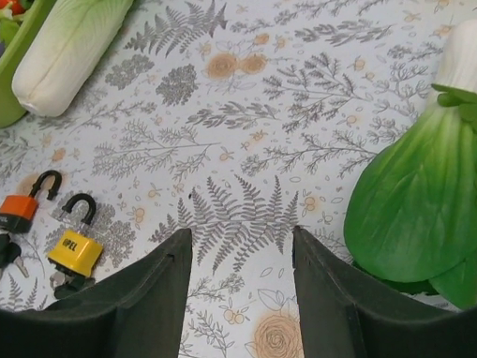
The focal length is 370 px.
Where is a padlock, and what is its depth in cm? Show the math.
Location: (14, 217)
Edges: (5, 229), (51, 169)
Size in the image = √((51 - 5)² + (229 - 169)²) = 76 px
True size ≈ 8.7 cm
Depth = focal length · true size / size in the image = 370 · 8.7 / 76 = 42.4 cm
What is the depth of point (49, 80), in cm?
45.3
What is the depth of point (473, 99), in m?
0.262
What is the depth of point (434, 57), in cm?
36.0
